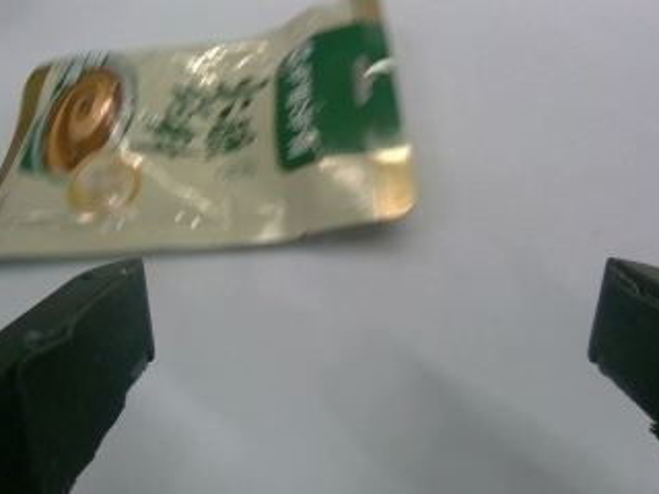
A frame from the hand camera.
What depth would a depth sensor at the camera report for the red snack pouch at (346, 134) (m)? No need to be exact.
red snack pouch not found

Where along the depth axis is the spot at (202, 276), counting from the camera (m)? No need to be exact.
0.17

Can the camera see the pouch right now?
yes

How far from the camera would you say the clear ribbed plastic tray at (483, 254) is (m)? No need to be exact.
not in frame

